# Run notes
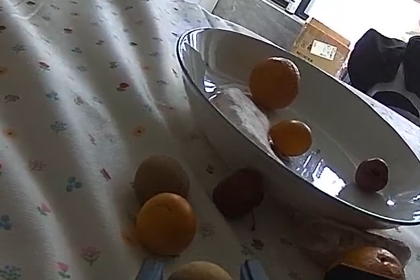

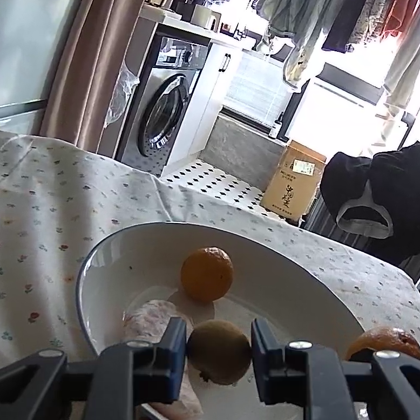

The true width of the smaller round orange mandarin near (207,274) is 4.1 centimeters.
